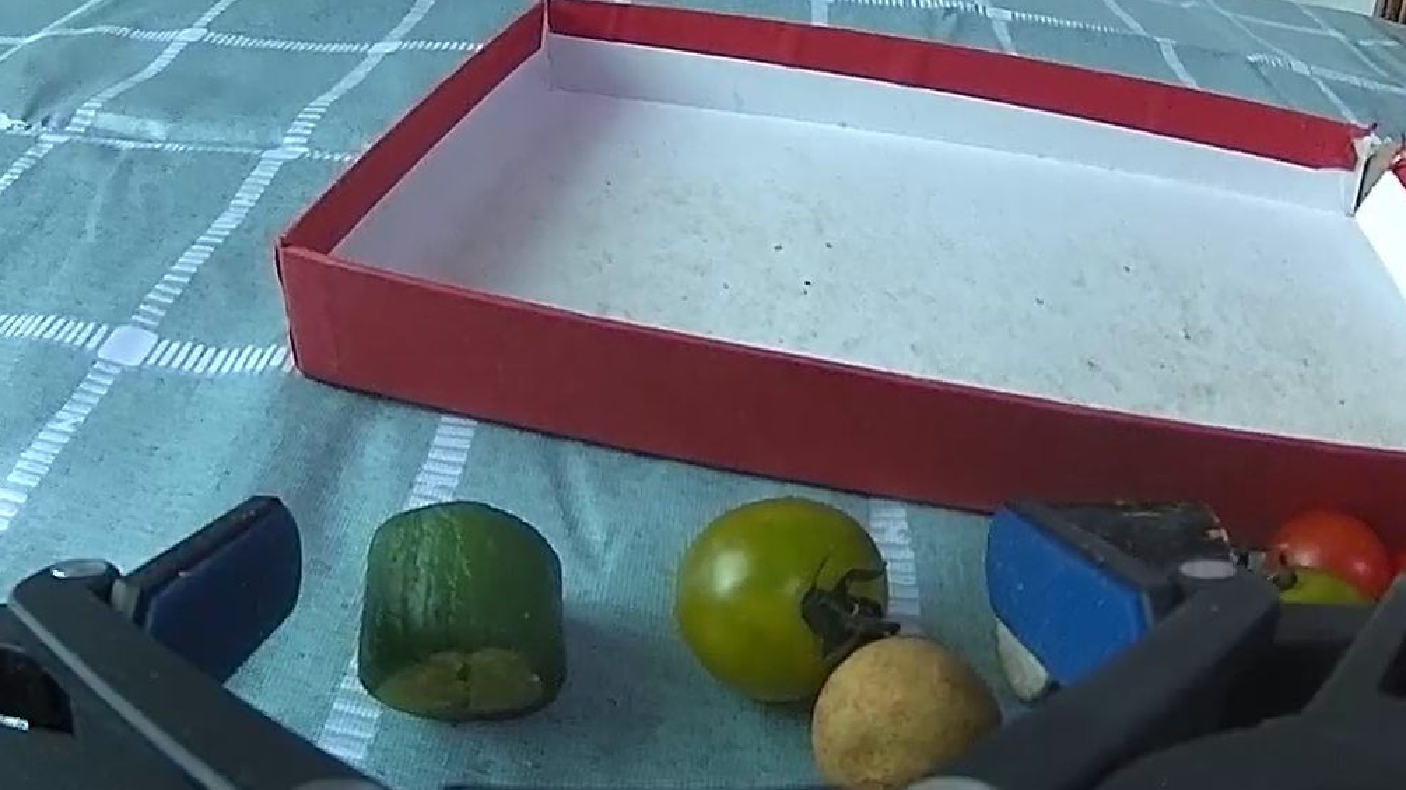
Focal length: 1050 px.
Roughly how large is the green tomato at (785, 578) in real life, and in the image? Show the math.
Actual span ≈ 3.3 cm
Opposite edges: (709, 671), (842, 512)
Span in the image = √((842 − 709)² + (671 − 512)²) = 207 px
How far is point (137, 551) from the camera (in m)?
0.179
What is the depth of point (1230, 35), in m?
0.518
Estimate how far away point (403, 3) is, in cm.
45.8
